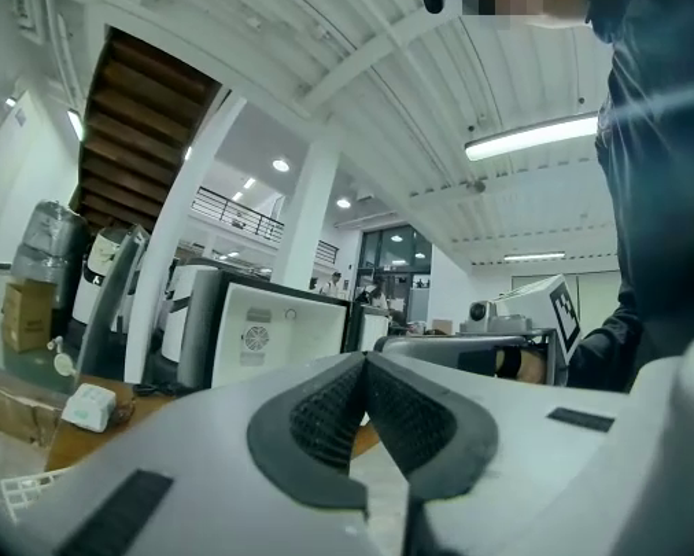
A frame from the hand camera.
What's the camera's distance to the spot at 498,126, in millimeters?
1313 mm

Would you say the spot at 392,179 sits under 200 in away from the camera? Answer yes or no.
yes

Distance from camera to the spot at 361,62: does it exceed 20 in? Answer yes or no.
yes

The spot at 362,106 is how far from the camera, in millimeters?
1523 mm

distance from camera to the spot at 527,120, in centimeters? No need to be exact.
112 cm

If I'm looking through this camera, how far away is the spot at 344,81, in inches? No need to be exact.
45 in

